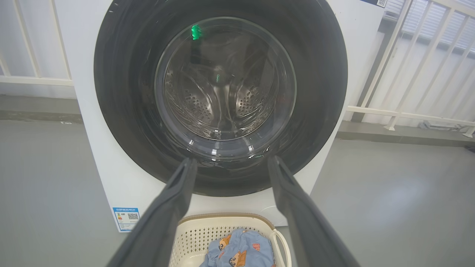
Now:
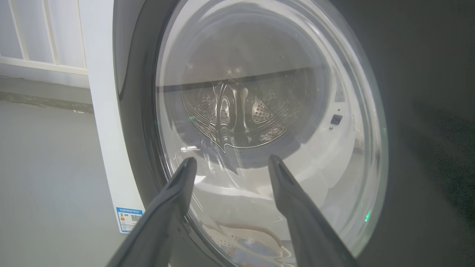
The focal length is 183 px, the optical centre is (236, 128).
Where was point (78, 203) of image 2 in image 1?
[75, 210]
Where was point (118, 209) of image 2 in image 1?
[114, 209]
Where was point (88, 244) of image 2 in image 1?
[89, 247]
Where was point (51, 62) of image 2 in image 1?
[33, 76]
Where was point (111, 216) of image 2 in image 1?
[108, 216]
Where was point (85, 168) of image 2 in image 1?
[79, 177]
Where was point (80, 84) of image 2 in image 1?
[65, 95]
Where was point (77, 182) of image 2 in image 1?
[72, 190]
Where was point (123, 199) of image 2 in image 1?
[120, 199]
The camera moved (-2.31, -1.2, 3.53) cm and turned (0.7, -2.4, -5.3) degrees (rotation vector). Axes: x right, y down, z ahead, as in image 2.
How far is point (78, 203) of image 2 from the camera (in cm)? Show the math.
Same point in image 1: (75, 210)
Lens distortion: too large to triangulate
Depth by eye ≈ 58.5 cm
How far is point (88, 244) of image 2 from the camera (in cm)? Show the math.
Same point in image 1: (89, 247)
Lens distortion: too large to triangulate
Depth by eye ≈ 48.5 cm
